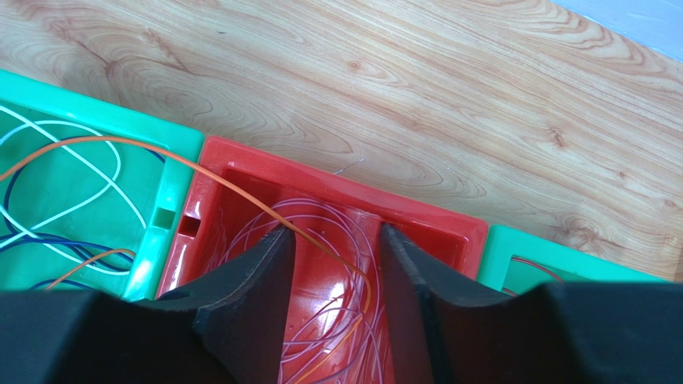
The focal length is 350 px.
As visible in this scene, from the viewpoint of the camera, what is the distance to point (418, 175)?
222 millimetres

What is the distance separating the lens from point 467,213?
0.744 feet

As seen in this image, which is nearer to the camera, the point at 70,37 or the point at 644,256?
the point at 70,37

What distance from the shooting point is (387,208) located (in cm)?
13.8

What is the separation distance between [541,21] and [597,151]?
3.90 inches

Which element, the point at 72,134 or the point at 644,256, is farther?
the point at 644,256

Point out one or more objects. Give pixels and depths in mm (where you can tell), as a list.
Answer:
- orange cable [201, 170]
- red bin [337, 180]: 135 mm

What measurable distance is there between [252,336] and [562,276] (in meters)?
0.146

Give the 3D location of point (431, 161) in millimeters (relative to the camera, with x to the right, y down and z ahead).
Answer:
(62, -19, 224)

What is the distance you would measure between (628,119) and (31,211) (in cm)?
38.8

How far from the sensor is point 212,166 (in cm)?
12.7

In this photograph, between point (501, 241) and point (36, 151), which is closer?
point (501, 241)

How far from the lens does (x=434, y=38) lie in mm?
225

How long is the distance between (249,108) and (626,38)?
0.887 ft

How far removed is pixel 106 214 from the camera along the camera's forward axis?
7.58 inches

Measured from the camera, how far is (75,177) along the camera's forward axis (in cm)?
19.1

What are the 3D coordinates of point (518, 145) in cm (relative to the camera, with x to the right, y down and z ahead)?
(12.4, -3.0, 23.3)

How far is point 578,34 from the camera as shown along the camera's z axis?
240 millimetres
